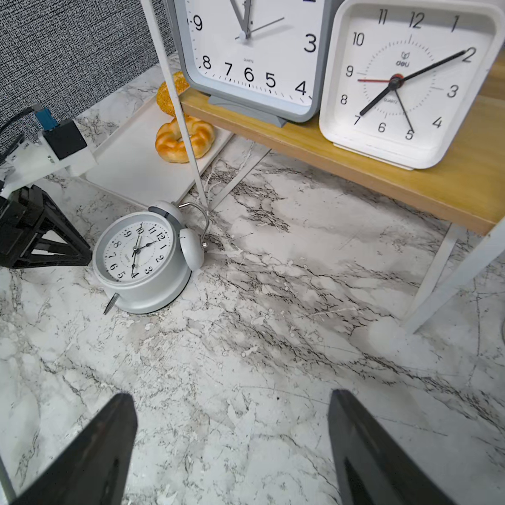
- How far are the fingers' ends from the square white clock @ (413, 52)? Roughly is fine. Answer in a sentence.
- It's 20 cm.
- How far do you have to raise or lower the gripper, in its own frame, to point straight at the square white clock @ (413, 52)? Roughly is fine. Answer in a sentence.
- Move the gripper 11 cm up.
